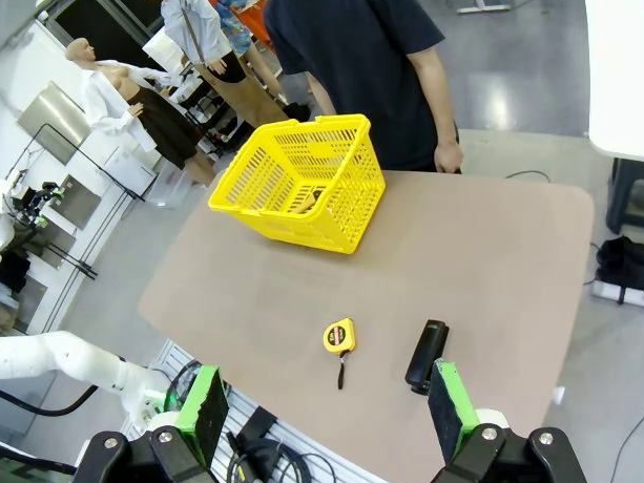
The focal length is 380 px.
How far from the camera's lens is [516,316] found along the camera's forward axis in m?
0.540

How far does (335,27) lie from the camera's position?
75.5 centimetres

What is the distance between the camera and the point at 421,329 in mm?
618

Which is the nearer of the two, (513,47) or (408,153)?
(408,153)

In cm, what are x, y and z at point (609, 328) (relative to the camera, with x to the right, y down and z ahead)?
(87.1, 25.1, 90.5)

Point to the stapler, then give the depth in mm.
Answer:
[426, 354], 536 mm

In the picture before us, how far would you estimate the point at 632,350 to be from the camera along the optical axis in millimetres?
823

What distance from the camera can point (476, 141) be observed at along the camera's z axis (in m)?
1.792

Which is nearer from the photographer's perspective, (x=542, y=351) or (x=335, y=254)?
(x=542, y=351)

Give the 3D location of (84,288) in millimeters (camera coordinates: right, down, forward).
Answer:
(-2538, 479, 3540)

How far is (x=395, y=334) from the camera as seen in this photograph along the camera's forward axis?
2.110ft

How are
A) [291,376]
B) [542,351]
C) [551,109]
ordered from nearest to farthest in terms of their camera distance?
[542,351] → [291,376] → [551,109]

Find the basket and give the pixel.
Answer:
(322, 222)

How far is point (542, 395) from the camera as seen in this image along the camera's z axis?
45.0 centimetres

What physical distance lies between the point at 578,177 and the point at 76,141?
396.5 centimetres

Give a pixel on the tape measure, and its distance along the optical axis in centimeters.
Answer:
(340, 337), 66.7 centimeters

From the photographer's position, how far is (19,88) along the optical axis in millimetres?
2625

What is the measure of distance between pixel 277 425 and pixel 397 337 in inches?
12.02

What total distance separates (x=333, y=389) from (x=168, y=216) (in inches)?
109.62

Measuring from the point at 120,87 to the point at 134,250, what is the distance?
160.1cm
